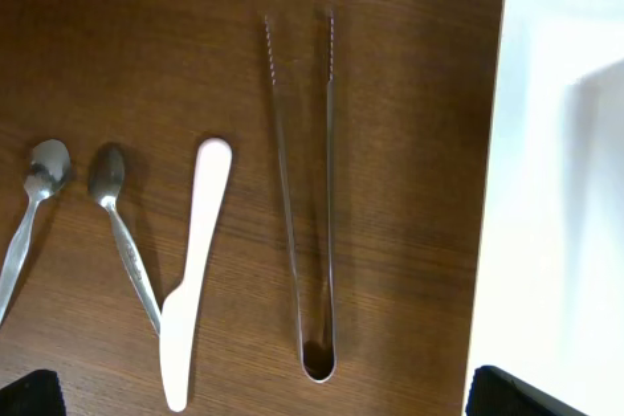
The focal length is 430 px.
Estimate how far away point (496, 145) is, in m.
0.22
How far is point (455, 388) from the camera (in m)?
0.27
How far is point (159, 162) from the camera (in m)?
0.28
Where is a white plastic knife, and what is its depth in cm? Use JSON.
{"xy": [180, 305], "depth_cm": 27.7}
